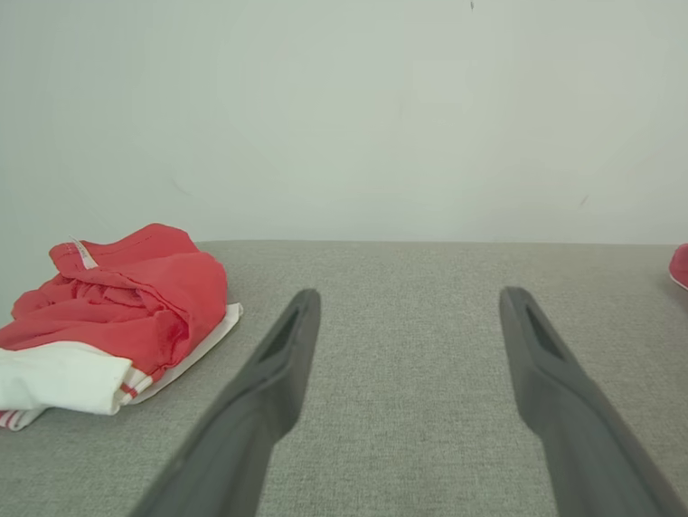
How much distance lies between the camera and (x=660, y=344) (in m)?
0.286

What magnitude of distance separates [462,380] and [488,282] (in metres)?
0.136

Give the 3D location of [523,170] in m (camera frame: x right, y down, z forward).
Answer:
(0.254, -0.125, 0.605)

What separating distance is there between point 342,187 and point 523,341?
1.860ft

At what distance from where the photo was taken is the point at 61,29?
604 millimetres

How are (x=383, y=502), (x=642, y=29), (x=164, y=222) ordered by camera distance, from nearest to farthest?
(x=383, y=502) < (x=642, y=29) < (x=164, y=222)

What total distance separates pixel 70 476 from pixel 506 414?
24.3 cm

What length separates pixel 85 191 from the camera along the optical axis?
0.686 meters

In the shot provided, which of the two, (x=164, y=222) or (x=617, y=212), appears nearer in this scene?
(x=617, y=212)

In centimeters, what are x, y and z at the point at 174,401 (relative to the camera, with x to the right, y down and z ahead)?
(-10.5, 8.9, 28.4)

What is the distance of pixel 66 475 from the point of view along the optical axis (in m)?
0.246

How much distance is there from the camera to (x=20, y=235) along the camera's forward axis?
72.6 centimetres

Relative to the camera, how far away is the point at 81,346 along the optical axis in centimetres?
28.8

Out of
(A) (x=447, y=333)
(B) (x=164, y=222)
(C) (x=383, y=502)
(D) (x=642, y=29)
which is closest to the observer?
(C) (x=383, y=502)

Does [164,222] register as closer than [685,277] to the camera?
No

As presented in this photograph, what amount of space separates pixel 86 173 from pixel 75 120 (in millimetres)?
71

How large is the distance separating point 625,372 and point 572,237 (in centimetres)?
41.7

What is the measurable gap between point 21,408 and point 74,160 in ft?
1.623

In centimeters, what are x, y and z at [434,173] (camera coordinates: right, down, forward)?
(12.8, -12.0, 62.0)

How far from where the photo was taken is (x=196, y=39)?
59.1cm

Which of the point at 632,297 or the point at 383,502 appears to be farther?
the point at 632,297

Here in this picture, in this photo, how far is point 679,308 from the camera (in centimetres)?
32.8

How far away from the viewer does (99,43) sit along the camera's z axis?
605 millimetres
